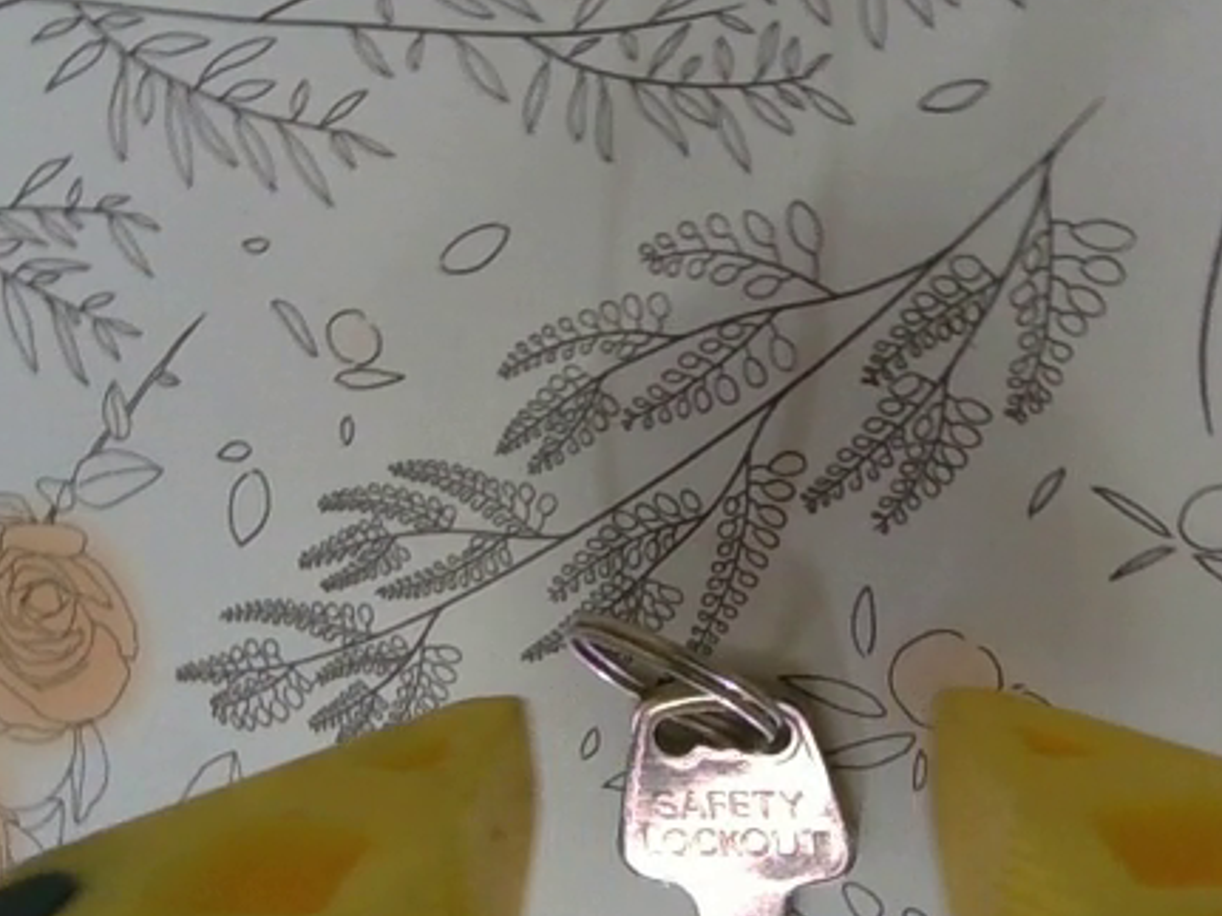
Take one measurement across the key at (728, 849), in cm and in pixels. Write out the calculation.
True size ≈ 2.4 cm
Opposite edges: (623, 842), (852, 858)
Size in the image = sqrt((852 - 623)^2 + (858 - 842)^2) = 230 px
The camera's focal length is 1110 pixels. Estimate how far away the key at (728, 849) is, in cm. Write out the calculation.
Distance = focal length * true size / size in the image = 1110 * 2.4 / 230 = 11.6 cm
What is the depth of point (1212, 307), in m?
0.094
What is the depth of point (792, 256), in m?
0.101
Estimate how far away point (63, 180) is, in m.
0.117
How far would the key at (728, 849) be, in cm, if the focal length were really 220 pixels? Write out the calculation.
Distance = focal length * true size / size in the image = 220 * 2.4 / 230 = 2.3 cm
